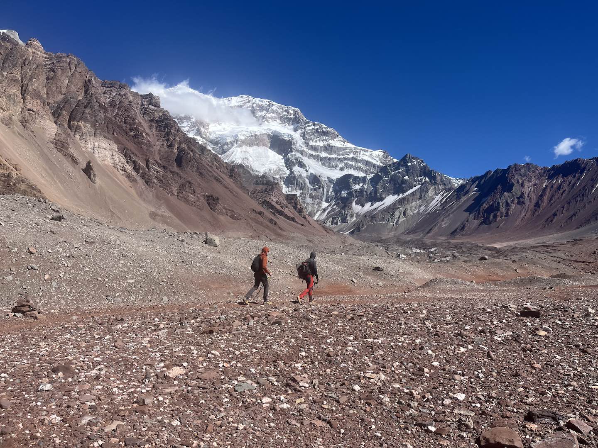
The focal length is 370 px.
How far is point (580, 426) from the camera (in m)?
4.910
